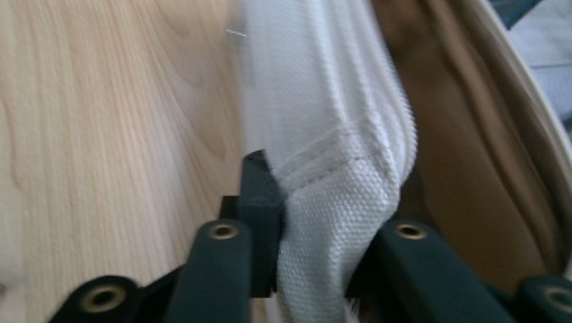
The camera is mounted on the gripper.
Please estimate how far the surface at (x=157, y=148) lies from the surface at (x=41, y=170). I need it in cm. 5.3 centimeters
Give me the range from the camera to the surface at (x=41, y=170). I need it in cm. 15.1 centimeters
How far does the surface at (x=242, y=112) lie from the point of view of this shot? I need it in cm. 20.6 centimeters
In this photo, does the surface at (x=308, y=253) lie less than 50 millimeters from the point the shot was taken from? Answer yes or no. No
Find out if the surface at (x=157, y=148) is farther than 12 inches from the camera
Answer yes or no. No
